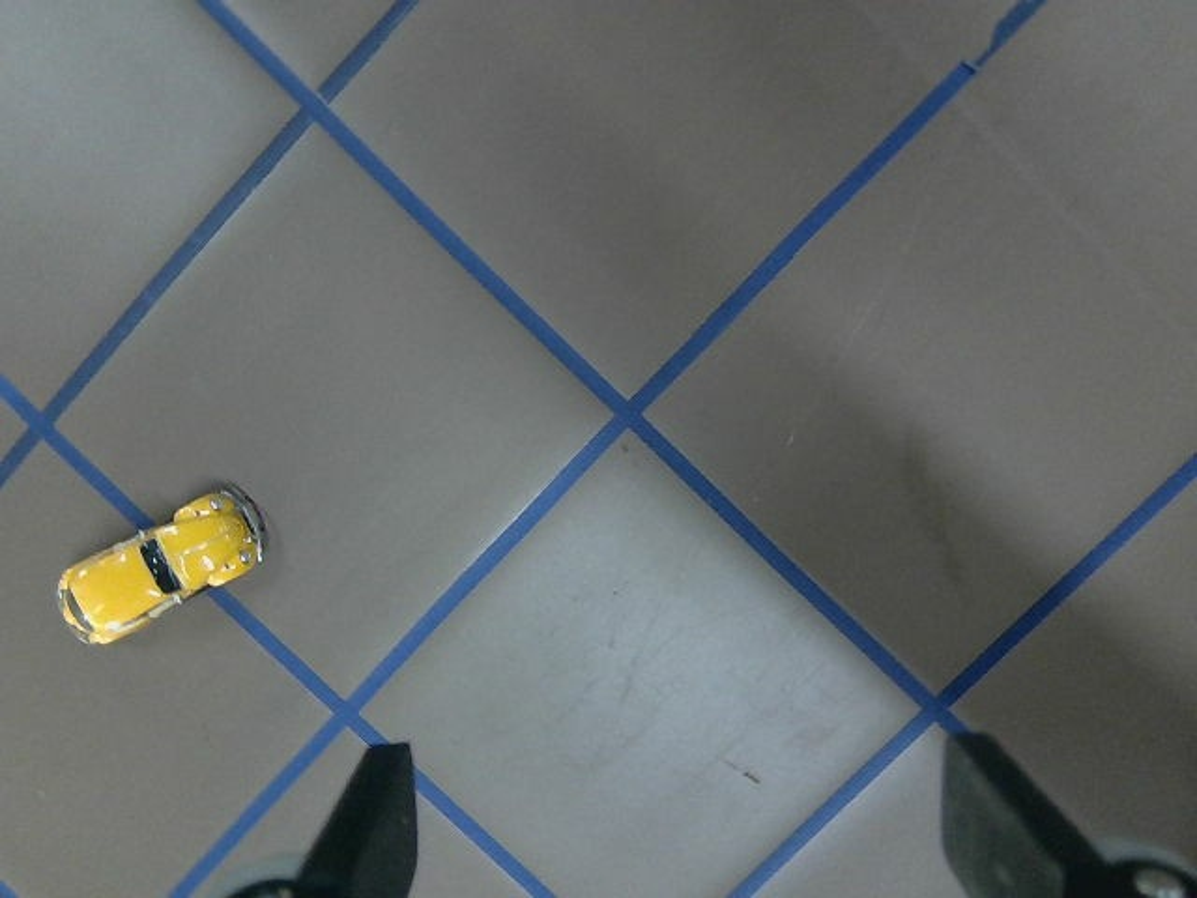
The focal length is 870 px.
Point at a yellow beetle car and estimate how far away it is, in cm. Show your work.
Location: (214, 541)
Edge pixels: (64, 617), (261, 515)
Size in pixels = √((261 - 64)² + (617 - 515)²) = 222 px
Real size ≈ 11.9 cm
Distance from the camera = focal length · real size / size in pixels = 870 · 11.9 / 222 = 46.6 cm
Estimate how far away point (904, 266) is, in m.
0.464
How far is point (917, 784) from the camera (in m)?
0.492
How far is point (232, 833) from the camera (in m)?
0.518
